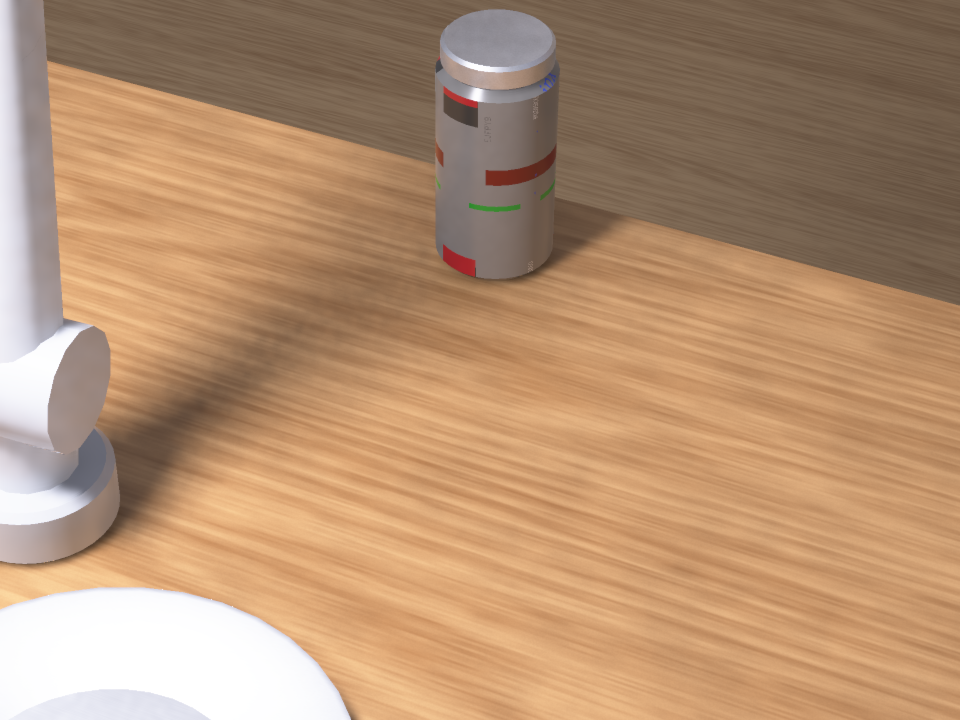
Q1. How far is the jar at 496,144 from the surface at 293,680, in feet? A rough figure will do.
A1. 1 ft

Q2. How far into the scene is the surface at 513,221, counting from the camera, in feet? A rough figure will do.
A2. Looks like 4 ft.

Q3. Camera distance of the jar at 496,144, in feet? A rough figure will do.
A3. Its depth is about 4 ft.

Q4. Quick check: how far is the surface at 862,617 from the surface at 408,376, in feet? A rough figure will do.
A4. My estimate is 1 ft.

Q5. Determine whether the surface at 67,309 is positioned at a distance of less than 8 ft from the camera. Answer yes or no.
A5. Yes.

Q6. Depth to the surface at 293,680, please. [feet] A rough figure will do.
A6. Approximately 3 ft.

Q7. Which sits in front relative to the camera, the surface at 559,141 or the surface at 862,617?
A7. Should be the surface at 862,617.

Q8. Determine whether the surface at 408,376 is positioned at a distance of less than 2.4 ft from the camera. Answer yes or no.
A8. No.

